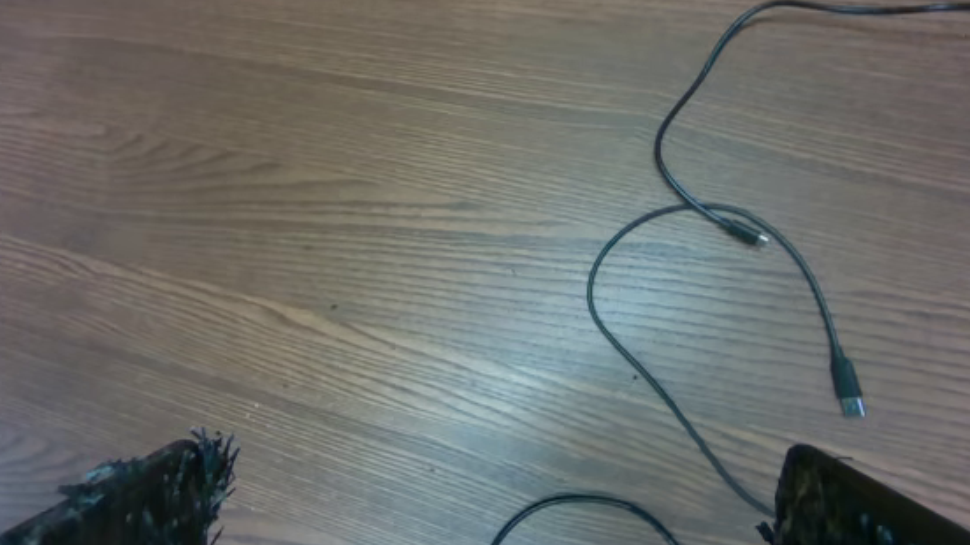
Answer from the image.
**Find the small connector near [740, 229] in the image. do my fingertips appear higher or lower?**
Lower

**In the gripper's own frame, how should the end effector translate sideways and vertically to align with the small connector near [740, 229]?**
Right 18.0 cm, down 8.6 cm

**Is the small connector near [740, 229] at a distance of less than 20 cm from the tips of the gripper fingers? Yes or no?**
No

